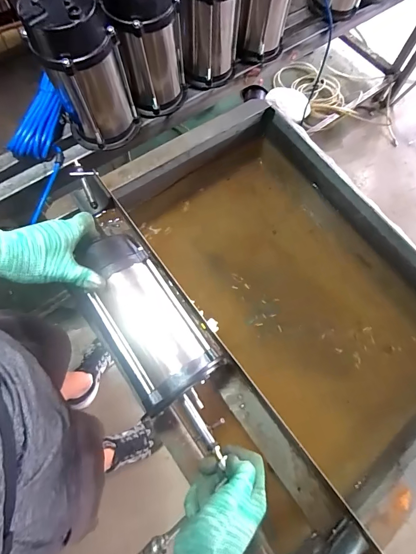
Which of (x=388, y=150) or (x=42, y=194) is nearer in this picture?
(x=42, y=194)

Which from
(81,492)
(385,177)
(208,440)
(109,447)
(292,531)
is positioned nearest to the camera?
(208,440)

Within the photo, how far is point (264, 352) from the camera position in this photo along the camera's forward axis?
77.4 centimetres

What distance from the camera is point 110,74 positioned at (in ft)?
1.880

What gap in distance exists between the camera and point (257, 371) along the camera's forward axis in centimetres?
76.5

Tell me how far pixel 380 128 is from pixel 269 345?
143.7cm

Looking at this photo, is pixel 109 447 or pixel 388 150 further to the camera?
pixel 388 150

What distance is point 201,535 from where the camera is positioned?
0.370 meters

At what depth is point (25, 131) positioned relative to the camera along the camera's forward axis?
647mm

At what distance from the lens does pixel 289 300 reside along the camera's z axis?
31.04 inches

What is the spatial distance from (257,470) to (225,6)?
0.756 m

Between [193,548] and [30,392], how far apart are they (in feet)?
0.806

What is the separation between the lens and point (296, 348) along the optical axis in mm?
776

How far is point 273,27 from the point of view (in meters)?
0.704

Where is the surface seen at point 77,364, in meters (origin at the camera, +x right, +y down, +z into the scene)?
(-0.443, 0.292, 1.230)

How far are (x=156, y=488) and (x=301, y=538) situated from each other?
2.538 ft

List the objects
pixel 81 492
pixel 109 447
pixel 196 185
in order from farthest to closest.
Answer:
pixel 109 447, pixel 196 185, pixel 81 492

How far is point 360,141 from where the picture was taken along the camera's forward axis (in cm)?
159.7

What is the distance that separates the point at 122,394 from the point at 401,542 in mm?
1041

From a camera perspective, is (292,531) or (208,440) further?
(292,531)

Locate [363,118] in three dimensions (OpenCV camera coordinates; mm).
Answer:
(805, -825, 1608)

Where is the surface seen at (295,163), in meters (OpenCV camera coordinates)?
(0.221, -0.289, 0.806)

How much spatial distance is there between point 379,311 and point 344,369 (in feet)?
0.515
